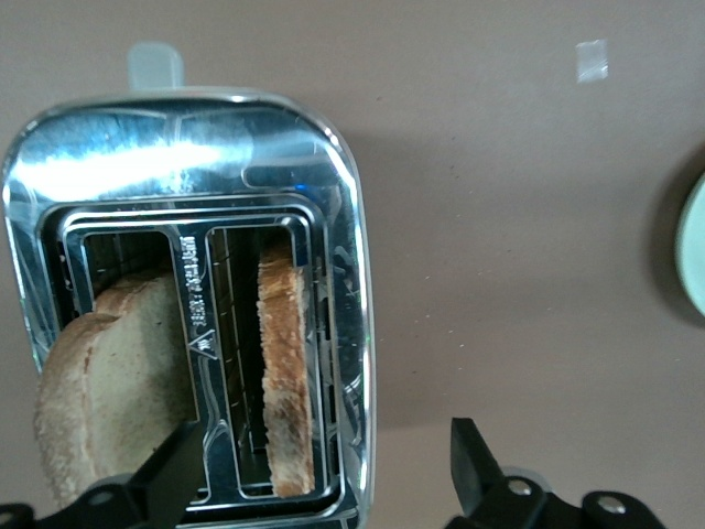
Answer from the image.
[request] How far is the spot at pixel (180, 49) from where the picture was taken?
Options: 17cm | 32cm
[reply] 32cm
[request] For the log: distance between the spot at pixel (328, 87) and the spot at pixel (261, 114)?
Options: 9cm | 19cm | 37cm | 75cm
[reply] 19cm
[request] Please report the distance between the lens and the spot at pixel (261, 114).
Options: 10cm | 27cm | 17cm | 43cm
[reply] 17cm
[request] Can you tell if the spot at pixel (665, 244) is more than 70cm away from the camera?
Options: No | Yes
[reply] No
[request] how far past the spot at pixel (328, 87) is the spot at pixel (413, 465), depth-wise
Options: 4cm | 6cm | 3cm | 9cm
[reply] 9cm
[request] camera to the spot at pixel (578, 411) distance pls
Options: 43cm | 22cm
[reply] 43cm
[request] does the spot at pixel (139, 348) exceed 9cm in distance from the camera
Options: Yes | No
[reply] Yes
